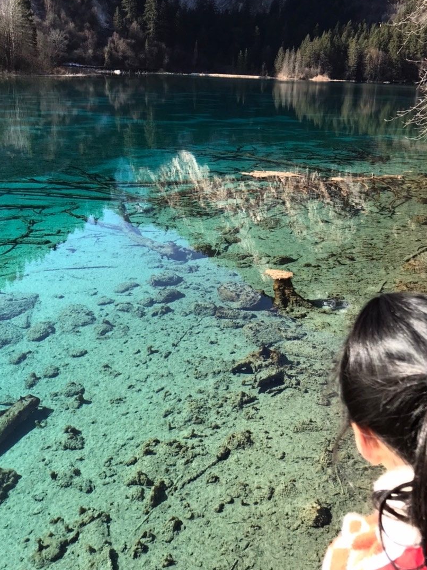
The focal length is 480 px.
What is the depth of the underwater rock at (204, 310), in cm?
614.8
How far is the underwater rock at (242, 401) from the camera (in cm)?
448.0
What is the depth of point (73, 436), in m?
4.035
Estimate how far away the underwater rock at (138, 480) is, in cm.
359.0
